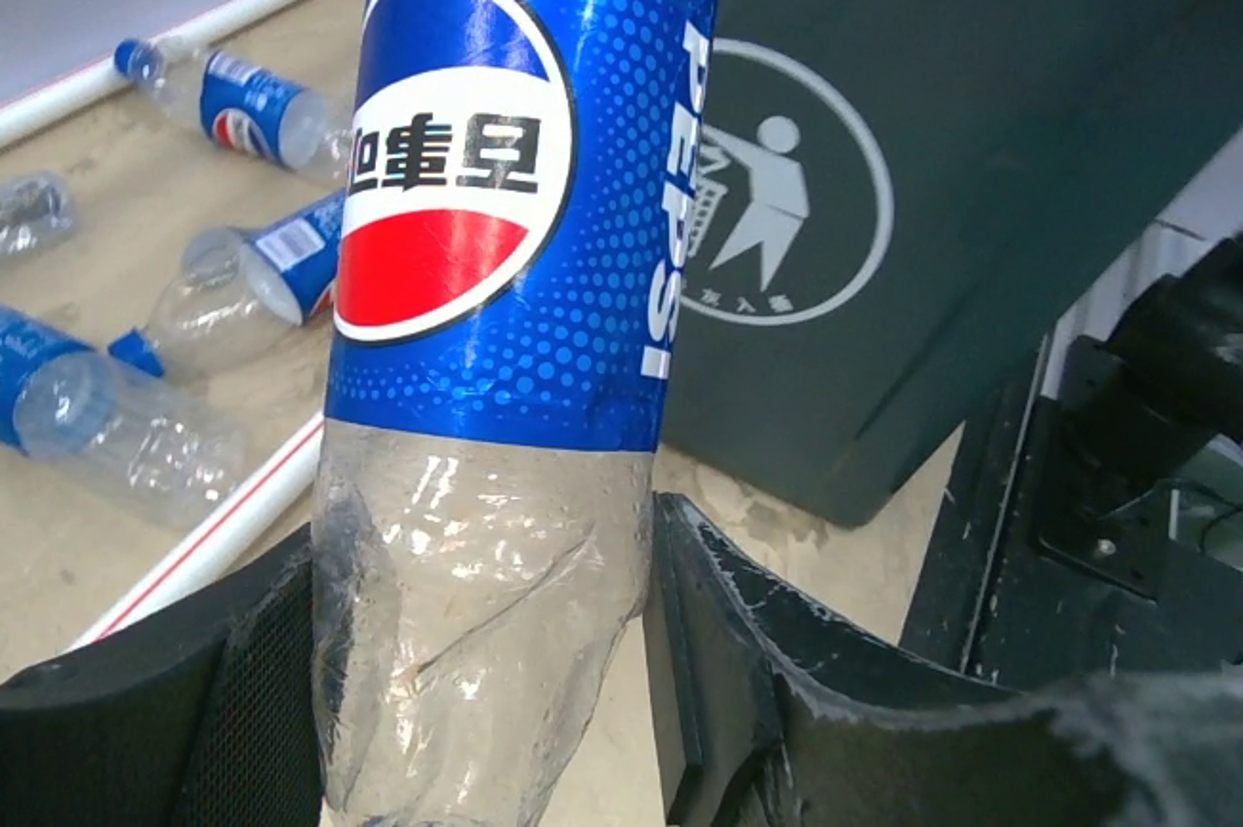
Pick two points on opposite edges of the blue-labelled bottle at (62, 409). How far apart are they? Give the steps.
Physical size ≈ 6.1 cm
Endpoints: (38, 457), (92, 350)
Size in pixels = √((92 - 38)² + (457 - 350)²) = 120 px
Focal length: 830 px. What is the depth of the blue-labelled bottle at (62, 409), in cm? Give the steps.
Depth = focal length × physical size / size in pixels = 830 × 6.1 / 120 = 42.2 cm
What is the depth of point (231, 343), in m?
0.50
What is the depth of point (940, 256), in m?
0.30
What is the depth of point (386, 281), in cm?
11.4
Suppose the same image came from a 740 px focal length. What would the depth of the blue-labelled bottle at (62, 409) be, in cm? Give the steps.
Depth = focal length × physical size / size in pixels = 740 × 6.1 / 120 = 37.6 cm
